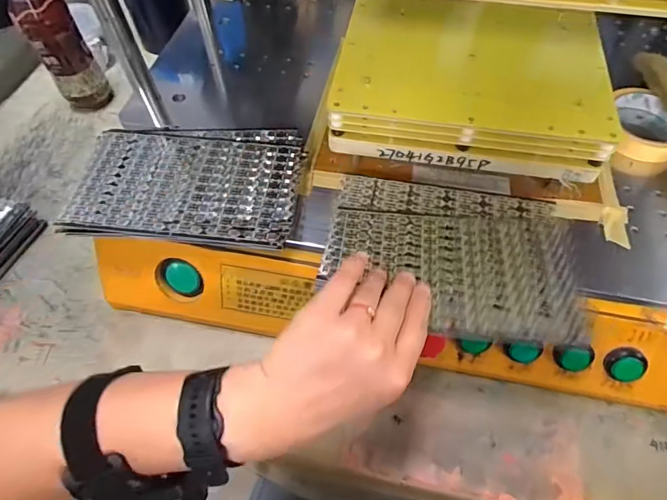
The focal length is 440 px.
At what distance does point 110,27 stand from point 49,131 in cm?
26.2

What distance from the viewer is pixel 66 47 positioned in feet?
1.88

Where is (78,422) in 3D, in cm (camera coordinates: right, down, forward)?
(-14.8, 10.0, 26.1)

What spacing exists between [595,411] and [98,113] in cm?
71.7

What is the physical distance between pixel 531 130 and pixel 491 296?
14.8 cm

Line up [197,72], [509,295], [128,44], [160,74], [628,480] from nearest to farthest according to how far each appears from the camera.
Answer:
[509,295] → [628,480] → [128,44] → [160,74] → [197,72]

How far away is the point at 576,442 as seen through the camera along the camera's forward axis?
1.275ft

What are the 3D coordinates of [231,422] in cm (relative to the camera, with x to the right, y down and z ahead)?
(-5.7, 9.7, 24.9)

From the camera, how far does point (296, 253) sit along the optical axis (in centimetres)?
39.7

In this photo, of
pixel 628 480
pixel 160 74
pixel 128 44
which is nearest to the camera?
pixel 628 480

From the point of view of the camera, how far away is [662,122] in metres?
0.49

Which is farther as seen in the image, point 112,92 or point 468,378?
point 112,92

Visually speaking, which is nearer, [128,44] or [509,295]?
[509,295]

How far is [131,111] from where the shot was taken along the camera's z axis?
20.39 inches

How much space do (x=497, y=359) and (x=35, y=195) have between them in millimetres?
579

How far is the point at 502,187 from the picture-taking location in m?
0.43

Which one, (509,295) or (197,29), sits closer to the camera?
(509,295)

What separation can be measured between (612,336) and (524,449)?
0.12 meters

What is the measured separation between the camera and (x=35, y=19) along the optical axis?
1.764 ft

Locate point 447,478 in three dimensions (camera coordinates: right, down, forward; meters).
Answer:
(0.099, 0.197, 0.377)

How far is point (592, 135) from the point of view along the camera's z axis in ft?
1.17

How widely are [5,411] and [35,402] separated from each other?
1.5 cm

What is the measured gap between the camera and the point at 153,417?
27.7cm
